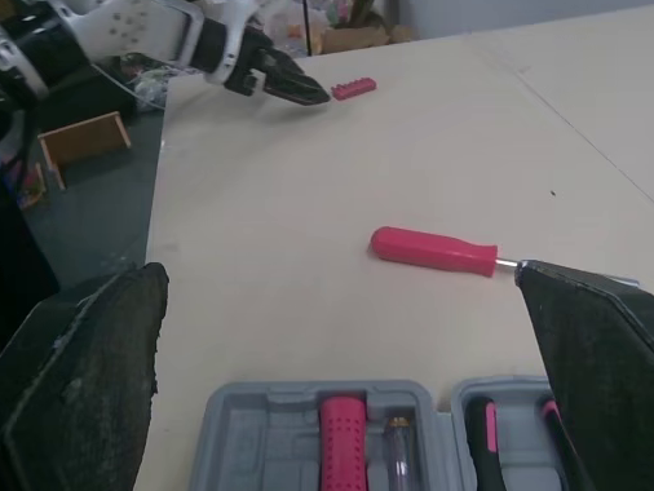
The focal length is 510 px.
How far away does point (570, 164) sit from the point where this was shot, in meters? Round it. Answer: roughly 0.45 m
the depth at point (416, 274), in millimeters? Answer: roughly 370 mm
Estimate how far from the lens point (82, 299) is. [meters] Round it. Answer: roughly 0.07 m
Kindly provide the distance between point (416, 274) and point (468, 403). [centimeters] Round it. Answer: roughly 12 cm
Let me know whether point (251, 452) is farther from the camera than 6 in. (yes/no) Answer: yes
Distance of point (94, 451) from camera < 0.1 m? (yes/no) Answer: yes
